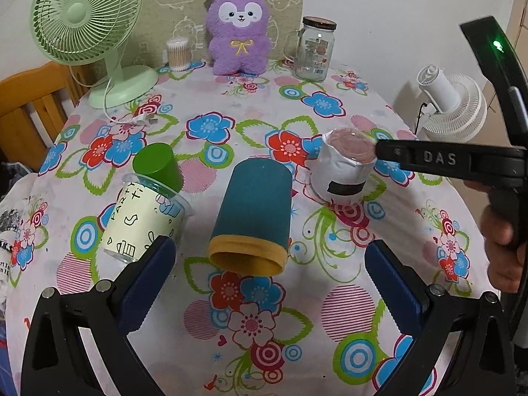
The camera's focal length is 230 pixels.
(1) Would the nearby cream cup at pixel <142, 218> appear on the right or left if this photo were shown mirrored?
Solution: right
(2) If you removed whichever of the nearby cream cup at pixel <142, 218> or the teal cup at pixel <253, 210> is further left in the image, which would remain?
Solution: the teal cup
